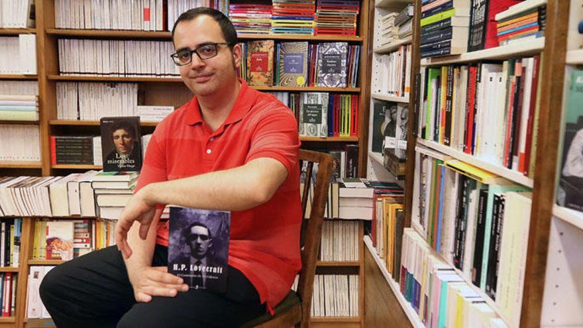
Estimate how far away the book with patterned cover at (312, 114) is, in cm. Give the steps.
Opposite edges: (314, 92), (312, 136)
True size ~ 25.9 cm
Size in pixels = sqrt((314 - 312)**2 + (136 - 92)**2) = 44 px
Focal length ~ 480 px
Depth = focal length * true size / size in pixels = 480 * 25.9 / 44 = 282.5 cm
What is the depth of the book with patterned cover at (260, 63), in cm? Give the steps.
Opposite edges: (261, 40), (261, 87)
True size ~ 26.6 cm
Size in pixels = 87 - 40 = 47 px
Depth = focal length * true size / size in pixels = 480 * 26.6 / 47 = 271.7 cm
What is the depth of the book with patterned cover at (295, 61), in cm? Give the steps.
Opposite edges: (293, 41), (293, 87)
True size ~ 25.8 cm
Size in pixels = 87 - 41 = 46 px
Depth = focal length * true size / size in pixels = 480 * 25.8 / 46 = 269.2 cm
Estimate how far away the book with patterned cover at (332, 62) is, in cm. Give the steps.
Opposite edges: (332, 42), (332, 87)
True size ~ 25.9 cm
Size in pixels = 87 - 42 = 45 px
Depth = focal length * true size / size in pixels = 480 * 25.9 / 45 = 276.3 cm
